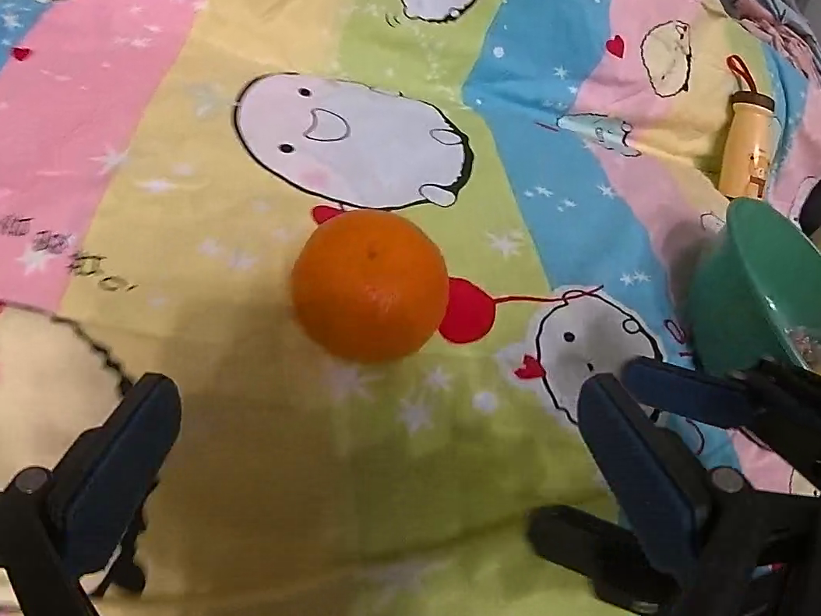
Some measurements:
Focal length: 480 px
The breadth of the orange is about 6cm.
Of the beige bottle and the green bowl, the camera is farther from the beige bottle.
